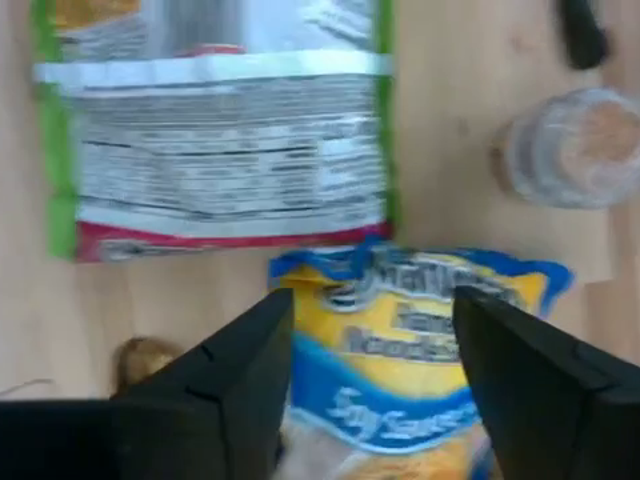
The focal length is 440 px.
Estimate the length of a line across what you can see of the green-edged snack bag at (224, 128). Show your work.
Physical size ≈ 13.6 cm
Opposite edges: (46, 130), (389, 128)
Size in pixels = √((389 - 46)² + (130 - 128)²) = 343 px
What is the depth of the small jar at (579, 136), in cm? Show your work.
Physical size ≈ 3.8 cm
Opposite edges: (579, 90), (579, 208)
Size in pixels = 208 - 90 = 118 px
Depth = focal length · physical size / size in pixels = 440 · 3.8 / 118 = 14.2 cm
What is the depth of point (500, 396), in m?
0.082
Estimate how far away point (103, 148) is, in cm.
16.2
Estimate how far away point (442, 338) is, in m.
0.145
